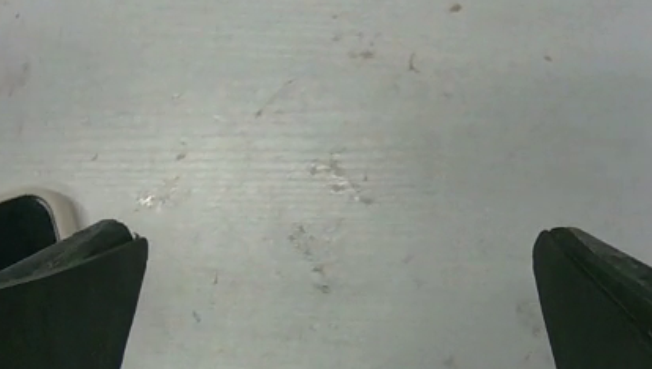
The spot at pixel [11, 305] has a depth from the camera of 10 centimeters.
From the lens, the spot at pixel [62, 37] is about 29 centimeters away.
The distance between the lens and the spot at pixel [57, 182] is 29 centimeters.
